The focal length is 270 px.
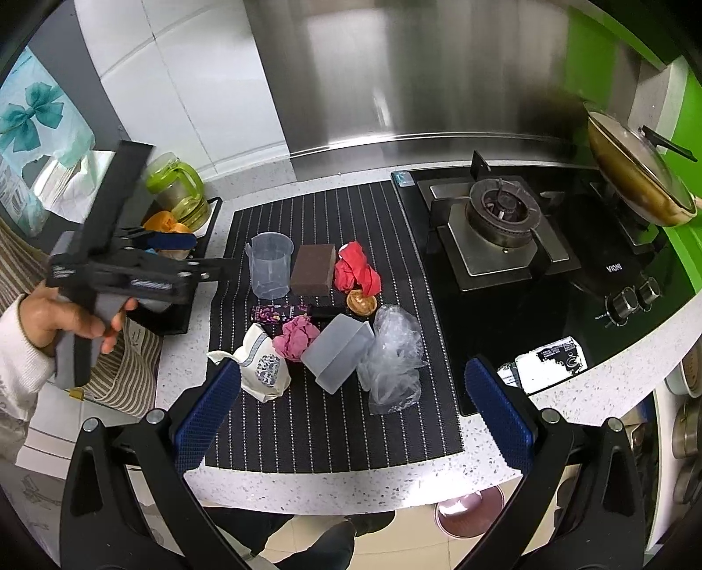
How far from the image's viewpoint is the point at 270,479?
23.3 centimetres

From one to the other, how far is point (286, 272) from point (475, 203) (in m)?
0.278

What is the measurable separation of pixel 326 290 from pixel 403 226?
158 millimetres

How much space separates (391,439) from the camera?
0.808 ft

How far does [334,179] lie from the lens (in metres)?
0.486

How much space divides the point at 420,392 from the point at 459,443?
0.073 m

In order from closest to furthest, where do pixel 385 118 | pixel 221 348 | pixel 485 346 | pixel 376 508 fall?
pixel 376 508 < pixel 485 346 < pixel 221 348 < pixel 385 118

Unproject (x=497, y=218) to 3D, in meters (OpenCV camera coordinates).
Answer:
(0.202, -0.092, 0.324)

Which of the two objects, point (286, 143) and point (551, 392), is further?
point (286, 143)

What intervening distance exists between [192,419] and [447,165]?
0.536m

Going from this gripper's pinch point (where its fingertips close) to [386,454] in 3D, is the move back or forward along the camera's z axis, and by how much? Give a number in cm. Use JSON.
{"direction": "forward", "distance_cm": 10.9}

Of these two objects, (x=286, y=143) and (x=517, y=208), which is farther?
(x=286, y=143)

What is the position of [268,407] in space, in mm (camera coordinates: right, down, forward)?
(-94, 140, 279)

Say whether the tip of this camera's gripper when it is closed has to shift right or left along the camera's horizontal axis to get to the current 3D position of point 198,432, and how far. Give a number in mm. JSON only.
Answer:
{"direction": "left", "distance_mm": 51}

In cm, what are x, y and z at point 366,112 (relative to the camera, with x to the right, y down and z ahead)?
(2.8, -29.5, 39.1)

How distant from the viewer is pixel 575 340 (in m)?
0.253

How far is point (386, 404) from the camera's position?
9.45 inches

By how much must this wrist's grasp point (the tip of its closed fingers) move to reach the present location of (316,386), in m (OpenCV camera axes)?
(-0.039, 0.077, 0.158)

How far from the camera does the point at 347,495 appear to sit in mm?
218

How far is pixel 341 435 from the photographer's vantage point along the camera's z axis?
0.255 metres

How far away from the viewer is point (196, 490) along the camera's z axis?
8.80 inches

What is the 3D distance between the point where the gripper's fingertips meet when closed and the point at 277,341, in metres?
0.177

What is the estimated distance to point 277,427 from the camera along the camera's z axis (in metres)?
0.266

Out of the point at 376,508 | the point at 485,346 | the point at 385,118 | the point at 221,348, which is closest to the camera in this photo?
the point at 376,508

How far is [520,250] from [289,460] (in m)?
0.398

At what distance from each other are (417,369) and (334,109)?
0.411m

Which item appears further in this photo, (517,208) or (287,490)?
(517,208)
